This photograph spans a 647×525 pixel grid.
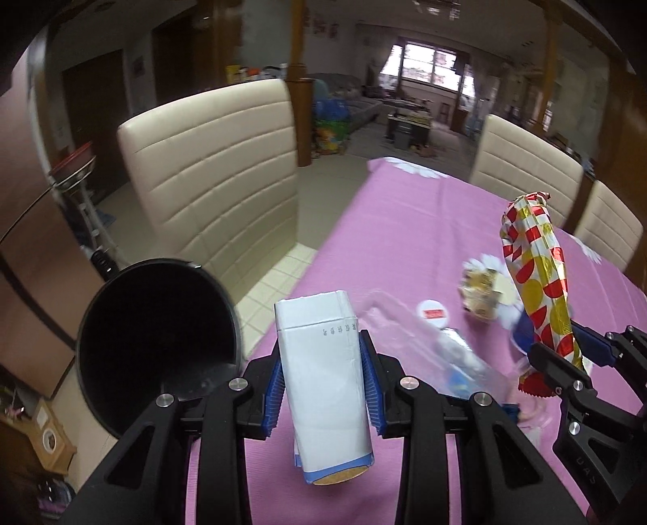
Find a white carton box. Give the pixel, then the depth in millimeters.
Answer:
[323,387], 88 millimeters

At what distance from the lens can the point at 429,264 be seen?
1.023 feet

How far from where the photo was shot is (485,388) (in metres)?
0.20

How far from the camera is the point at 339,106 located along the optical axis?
2.13 m

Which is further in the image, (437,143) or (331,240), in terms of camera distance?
(437,143)

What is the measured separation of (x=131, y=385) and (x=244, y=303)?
1.235ft

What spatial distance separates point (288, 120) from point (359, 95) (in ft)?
15.41

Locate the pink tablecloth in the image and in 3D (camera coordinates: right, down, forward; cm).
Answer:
[405, 226], at (12.7, -7.4, 36.6)

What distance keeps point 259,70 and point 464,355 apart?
264.0 centimetres

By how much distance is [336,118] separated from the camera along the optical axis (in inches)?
85.02

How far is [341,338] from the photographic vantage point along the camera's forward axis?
0.313 feet

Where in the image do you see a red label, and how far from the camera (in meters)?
(433, 313), 0.258 meters

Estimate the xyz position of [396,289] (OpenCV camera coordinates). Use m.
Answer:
(0.086, 0.018, 0.282)

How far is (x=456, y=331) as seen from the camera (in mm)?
243

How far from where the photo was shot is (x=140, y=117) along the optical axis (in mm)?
235

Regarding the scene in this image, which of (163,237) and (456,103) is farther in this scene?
(456,103)

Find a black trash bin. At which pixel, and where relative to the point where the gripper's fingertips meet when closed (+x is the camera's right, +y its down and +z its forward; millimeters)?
[158, 339], offset (-257, 68, 185)

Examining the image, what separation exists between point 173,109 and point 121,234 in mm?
1860

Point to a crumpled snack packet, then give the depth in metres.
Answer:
(481, 290), 0.258 metres

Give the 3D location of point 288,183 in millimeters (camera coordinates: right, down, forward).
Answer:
(-88, -225, 584)

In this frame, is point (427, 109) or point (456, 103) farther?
point (456, 103)

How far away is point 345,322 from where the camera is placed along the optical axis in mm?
98
